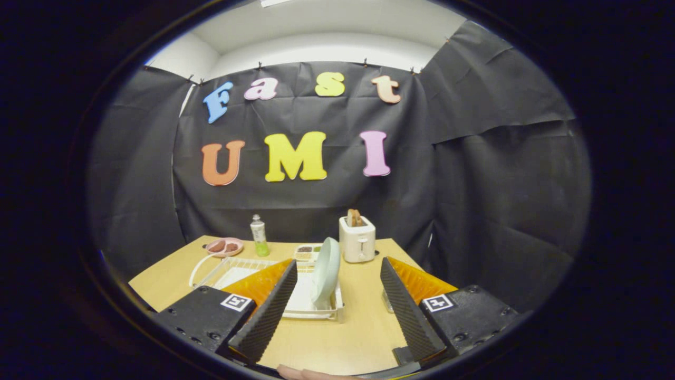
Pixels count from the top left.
### Estimate the distance between the camera and the white two-slot toaster located at (357, 239).
62.3 centimeters.

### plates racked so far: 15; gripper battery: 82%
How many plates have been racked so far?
So far, 15 plates have been racked.

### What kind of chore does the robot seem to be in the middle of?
Handling dishes at a dish rack

### Out of pixel (291, 132) and the pink round dish located at (224, 246), which is closer in?
The pink round dish located at (224, 246).

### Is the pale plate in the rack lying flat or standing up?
Standing up

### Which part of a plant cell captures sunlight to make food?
The chloroplast

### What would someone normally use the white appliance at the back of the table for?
It is normally used for toasting slices of bread.

